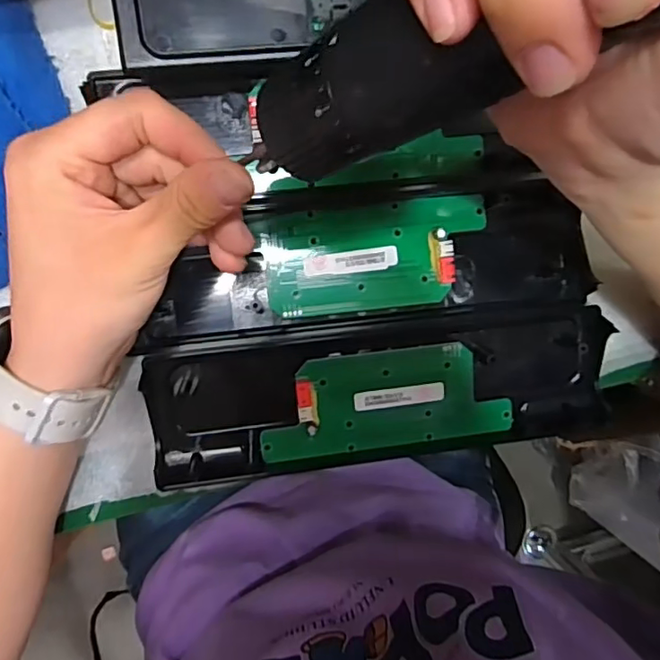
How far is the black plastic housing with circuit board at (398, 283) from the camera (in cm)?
29.6
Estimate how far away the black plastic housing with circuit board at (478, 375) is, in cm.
30.4
